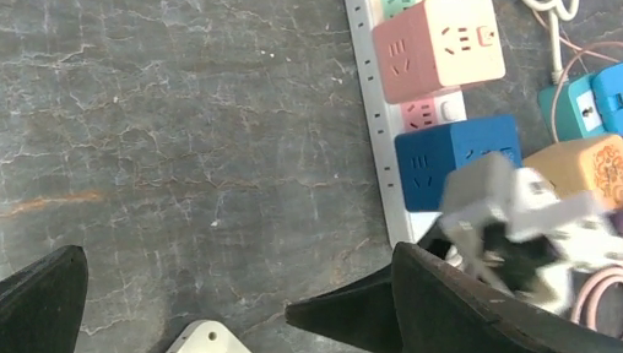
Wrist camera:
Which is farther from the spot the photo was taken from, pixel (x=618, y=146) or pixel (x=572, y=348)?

pixel (x=618, y=146)

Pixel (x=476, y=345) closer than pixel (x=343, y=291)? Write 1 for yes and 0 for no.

1

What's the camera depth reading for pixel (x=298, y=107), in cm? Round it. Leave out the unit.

40

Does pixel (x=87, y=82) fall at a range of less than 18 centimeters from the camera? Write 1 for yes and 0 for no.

0

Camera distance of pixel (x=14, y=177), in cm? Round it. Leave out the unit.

30

